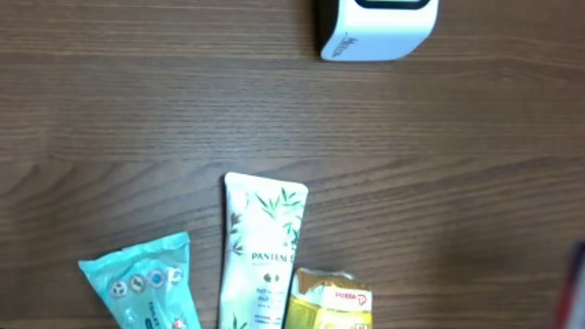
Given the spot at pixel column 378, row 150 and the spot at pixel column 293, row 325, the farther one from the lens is the spot at pixel column 378, row 150.
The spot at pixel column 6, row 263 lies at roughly 321 mm from the camera.
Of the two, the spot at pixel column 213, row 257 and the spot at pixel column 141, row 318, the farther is the spot at pixel column 213, row 257.
